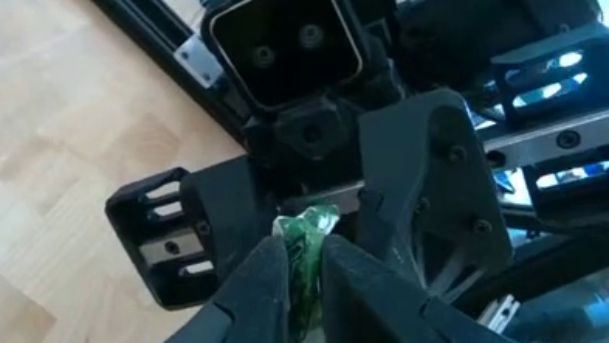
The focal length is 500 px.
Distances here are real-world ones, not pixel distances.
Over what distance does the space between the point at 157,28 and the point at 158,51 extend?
0.028 metres

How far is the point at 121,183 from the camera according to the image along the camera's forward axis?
35.9 centimetres

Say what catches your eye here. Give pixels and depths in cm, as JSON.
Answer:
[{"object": "sachet", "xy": [302, 239], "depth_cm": 11.0}]

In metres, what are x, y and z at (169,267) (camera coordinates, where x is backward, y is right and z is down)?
(-0.192, -0.053, 0.037)

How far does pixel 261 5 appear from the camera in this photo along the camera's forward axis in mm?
153

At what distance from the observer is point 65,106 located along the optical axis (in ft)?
1.164

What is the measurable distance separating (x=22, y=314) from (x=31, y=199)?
0.240ft

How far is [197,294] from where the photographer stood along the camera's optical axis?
19.4 cm

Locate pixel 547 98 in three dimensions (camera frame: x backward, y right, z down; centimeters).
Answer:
(-16.6, 7.6, -2.3)

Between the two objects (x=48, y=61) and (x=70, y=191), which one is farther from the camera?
(x=48, y=61)

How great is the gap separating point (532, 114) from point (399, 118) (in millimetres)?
52

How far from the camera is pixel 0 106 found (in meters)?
0.312

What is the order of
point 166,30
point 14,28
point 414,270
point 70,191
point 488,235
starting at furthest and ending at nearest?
point 166,30, point 14,28, point 70,191, point 488,235, point 414,270

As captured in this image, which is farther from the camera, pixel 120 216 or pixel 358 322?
pixel 120 216

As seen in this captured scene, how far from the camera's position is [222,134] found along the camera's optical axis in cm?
48.6

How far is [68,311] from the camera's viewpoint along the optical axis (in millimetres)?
282

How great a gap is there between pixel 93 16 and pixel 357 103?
349 mm

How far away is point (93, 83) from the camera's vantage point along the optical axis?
0.389 metres
